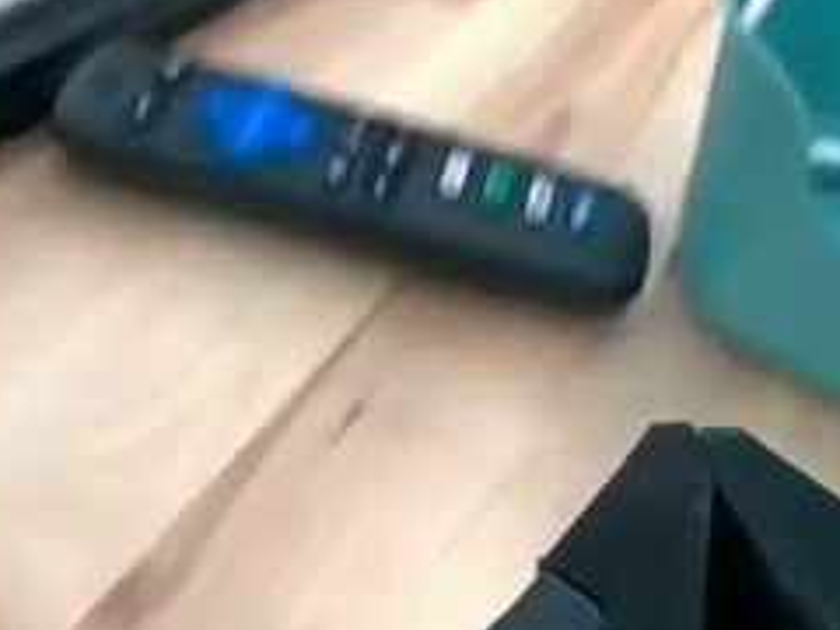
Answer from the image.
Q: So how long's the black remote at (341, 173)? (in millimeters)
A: Around 137 millimeters
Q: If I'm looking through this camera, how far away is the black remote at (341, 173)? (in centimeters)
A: Around 25.6 centimeters
